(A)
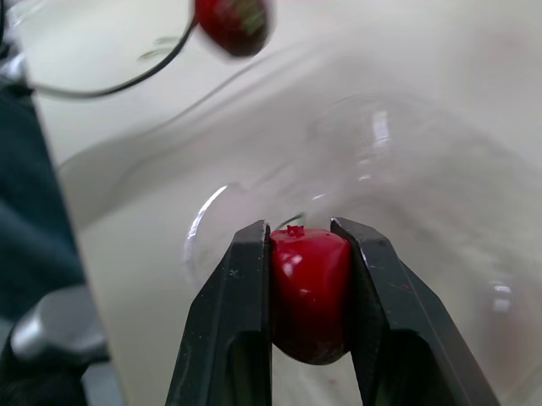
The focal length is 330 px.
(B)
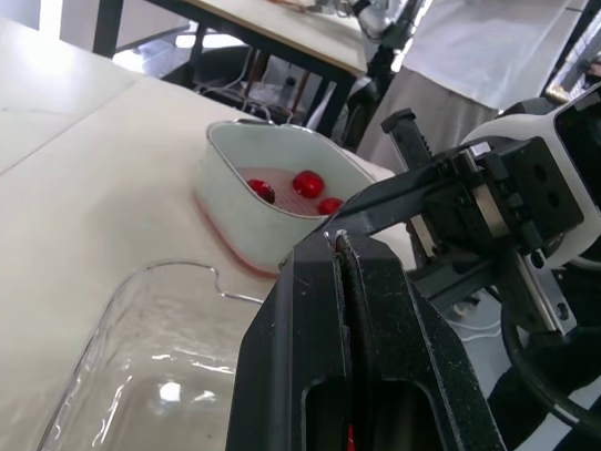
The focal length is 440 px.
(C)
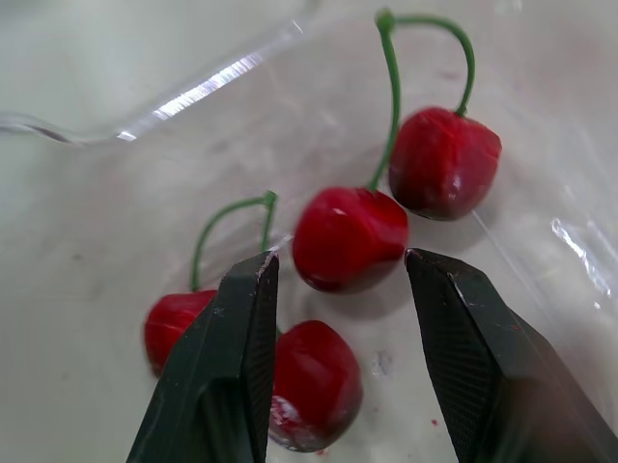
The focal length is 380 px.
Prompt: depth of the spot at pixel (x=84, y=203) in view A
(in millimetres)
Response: 298

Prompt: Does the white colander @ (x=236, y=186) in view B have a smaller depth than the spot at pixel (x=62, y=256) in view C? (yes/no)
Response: No.

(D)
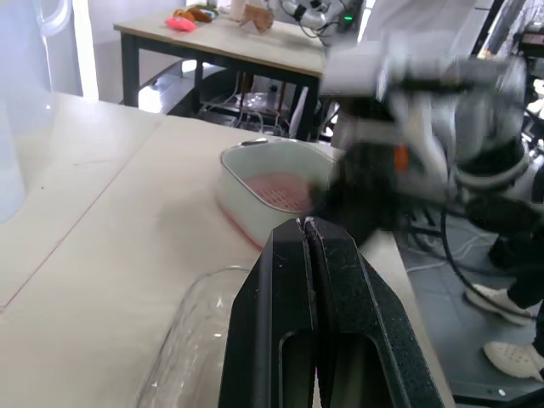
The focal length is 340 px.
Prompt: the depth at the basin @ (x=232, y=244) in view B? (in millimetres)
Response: 353

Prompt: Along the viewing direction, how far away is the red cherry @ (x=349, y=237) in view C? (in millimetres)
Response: 94

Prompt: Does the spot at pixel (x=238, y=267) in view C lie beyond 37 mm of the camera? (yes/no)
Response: Yes.

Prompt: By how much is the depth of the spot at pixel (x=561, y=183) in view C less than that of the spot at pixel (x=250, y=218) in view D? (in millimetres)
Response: 257

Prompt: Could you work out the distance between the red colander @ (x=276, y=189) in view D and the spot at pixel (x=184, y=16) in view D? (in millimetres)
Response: 1239

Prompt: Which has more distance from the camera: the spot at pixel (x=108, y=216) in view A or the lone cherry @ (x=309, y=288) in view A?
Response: spot at pixel (x=108, y=216) in view A

